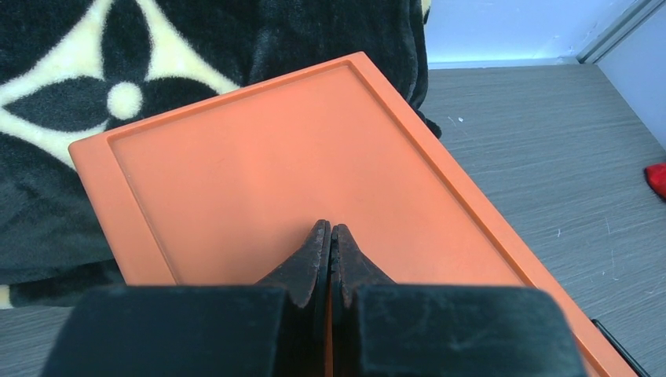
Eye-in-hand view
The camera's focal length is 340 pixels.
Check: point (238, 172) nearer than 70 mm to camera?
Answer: no
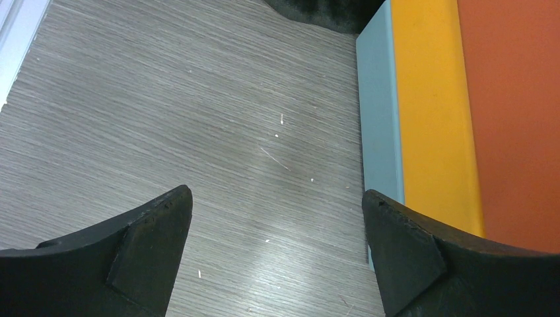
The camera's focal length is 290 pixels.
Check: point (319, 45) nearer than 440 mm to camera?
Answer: yes
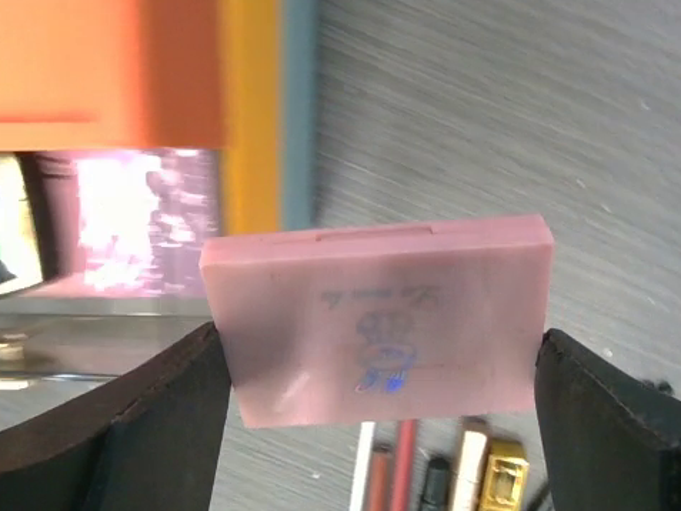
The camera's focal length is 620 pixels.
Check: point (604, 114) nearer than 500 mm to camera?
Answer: yes
